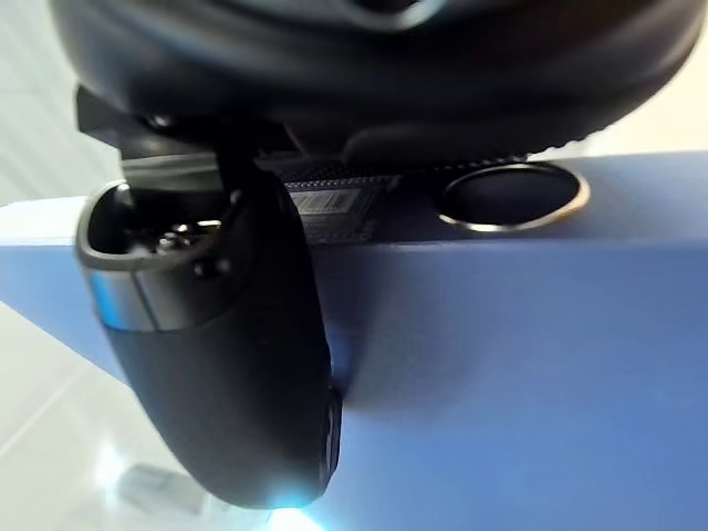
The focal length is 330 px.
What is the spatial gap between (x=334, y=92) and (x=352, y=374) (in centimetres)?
7.2

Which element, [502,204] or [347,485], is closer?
[502,204]

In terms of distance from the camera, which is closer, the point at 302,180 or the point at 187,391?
the point at 187,391

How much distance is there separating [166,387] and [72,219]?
11.6 centimetres

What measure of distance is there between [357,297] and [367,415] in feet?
0.154

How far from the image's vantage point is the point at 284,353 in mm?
62

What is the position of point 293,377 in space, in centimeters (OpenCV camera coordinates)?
(-1.3, 2.1, 6.5)

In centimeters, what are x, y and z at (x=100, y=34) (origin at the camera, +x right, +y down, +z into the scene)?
(-3.1, -2.8, 3.9)

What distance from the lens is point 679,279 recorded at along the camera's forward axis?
0.191 feet

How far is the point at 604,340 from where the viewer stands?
0.069 metres

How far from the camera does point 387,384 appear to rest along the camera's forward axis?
0.304 feet

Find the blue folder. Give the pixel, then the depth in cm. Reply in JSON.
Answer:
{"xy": [531, 366], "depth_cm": 7.8}

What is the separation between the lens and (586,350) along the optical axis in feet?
0.235

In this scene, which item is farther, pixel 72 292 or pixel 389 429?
pixel 72 292

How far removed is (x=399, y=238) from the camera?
68mm

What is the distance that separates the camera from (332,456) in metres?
0.088

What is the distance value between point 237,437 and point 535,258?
0.068 meters

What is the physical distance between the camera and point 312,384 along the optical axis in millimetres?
70
